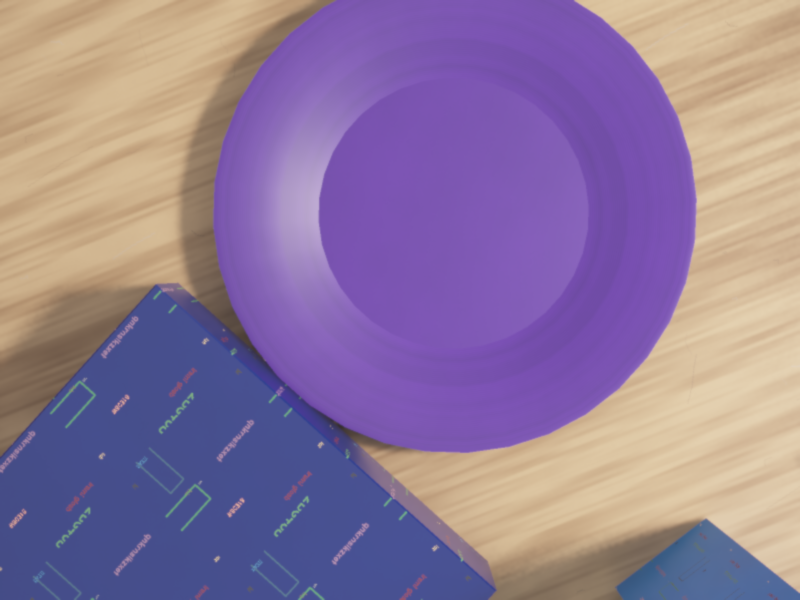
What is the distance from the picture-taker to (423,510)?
0.562 meters

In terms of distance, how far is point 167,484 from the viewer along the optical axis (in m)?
0.527

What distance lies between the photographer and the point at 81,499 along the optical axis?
52.7 centimetres

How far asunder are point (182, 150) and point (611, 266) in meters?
0.222

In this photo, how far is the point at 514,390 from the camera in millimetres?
569

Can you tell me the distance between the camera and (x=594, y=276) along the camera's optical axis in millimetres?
573

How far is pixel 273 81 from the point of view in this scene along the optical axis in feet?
1.835

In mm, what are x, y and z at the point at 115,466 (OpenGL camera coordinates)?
(-130, -76, -527)

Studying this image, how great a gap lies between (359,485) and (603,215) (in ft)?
0.592

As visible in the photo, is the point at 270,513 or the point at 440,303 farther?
the point at 440,303

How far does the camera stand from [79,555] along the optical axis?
52.8 cm

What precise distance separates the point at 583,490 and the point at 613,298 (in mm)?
99

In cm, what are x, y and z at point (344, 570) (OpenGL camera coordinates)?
(-2.5, -12.4, -52.8)

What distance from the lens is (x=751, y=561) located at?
1.642 ft

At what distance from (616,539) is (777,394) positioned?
0.110 metres

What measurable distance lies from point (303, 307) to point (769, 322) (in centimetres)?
23.5

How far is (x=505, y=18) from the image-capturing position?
56.2cm

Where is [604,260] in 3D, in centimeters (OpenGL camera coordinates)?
(10.2, 2.0, -57.2)

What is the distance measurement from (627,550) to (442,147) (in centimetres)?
22.4

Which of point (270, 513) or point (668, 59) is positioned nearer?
point (270, 513)
